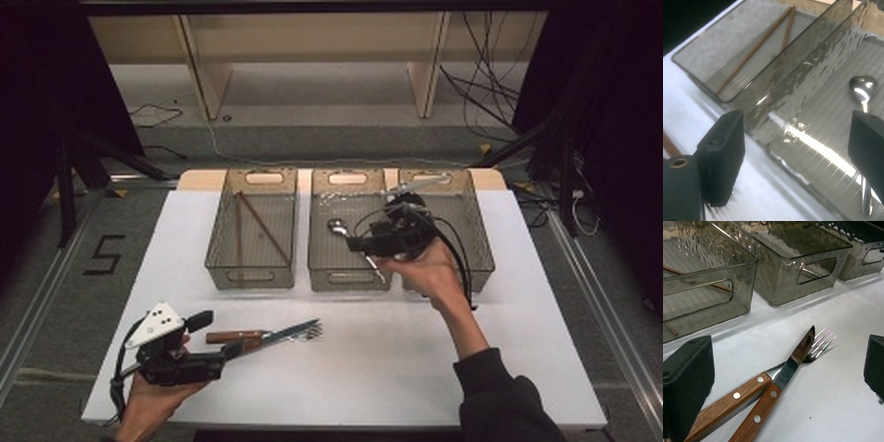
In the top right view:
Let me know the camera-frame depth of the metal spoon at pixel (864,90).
26.8cm
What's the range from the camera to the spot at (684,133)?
32.2cm
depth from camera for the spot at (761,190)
24.5cm
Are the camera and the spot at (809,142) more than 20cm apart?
yes
